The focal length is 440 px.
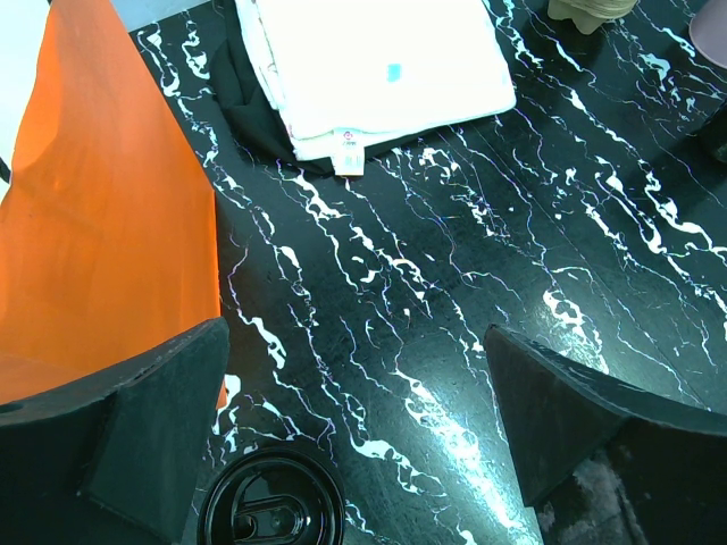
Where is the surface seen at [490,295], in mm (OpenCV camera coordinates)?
(118, 18, 418)

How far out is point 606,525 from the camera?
0.079 m

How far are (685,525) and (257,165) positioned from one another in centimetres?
44.6

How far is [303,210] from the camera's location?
438 mm

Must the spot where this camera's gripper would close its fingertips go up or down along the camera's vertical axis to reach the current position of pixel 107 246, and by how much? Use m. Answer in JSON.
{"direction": "up", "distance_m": 0.033}

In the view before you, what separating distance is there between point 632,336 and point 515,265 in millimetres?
126

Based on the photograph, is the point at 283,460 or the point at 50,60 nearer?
the point at 50,60

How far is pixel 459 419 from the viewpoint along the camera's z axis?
37.9 centimetres

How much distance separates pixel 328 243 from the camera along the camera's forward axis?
0.428 m

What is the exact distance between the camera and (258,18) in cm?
46.4

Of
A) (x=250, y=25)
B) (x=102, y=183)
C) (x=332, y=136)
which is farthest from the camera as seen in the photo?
(x=250, y=25)

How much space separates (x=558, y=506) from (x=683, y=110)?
576 mm

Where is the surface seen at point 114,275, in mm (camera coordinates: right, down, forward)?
(-114, -1, 201)

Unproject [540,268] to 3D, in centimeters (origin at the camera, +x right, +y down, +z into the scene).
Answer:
(17.0, -0.8, 43.0)

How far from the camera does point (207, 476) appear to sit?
0.354 metres

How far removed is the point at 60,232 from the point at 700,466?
7.56 inches

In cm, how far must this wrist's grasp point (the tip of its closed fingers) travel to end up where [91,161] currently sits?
13.9

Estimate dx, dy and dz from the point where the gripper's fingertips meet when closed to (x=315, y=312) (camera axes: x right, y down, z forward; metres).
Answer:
(-0.043, 0.014, 0.255)

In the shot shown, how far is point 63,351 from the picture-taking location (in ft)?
0.517

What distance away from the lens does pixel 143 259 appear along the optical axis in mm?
236

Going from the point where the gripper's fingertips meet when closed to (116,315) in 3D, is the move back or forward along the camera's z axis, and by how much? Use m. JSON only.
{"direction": "forward", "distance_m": 0.049}

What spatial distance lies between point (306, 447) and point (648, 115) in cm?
51.4

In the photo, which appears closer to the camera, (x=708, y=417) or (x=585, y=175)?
(x=708, y=417)

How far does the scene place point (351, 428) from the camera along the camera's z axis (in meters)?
0.372

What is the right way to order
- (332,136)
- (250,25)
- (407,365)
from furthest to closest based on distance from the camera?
(250,25), (332,136), (407,365)

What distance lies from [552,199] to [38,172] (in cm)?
43.6

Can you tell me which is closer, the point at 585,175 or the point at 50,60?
the point at 50,60
